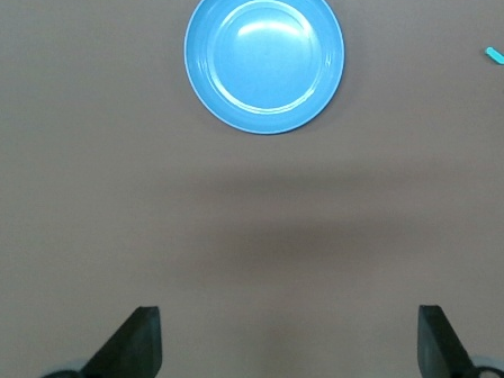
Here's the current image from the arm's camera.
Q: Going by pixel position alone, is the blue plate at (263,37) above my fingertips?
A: yes
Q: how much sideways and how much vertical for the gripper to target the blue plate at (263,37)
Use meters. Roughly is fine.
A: 0.06 m to the left; 0.17 m up
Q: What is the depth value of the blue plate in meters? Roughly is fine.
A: about 0.56 m
